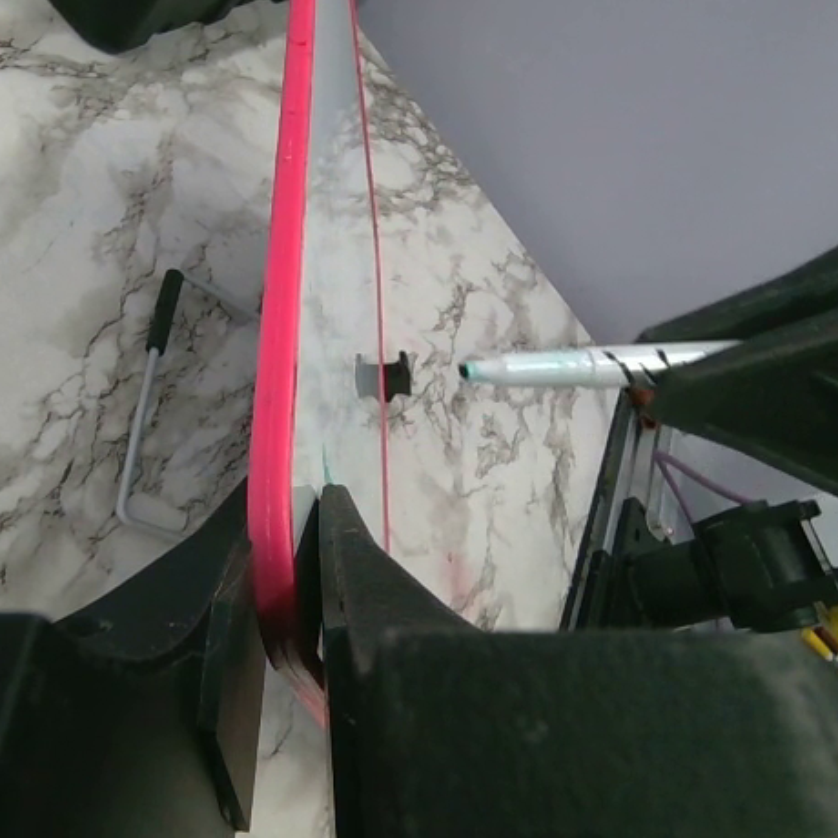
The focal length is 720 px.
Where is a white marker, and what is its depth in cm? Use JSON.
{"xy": [636, 363], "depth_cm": 16.7}
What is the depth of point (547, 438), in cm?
61.1
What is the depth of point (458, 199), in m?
0.694
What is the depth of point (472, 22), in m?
0.696
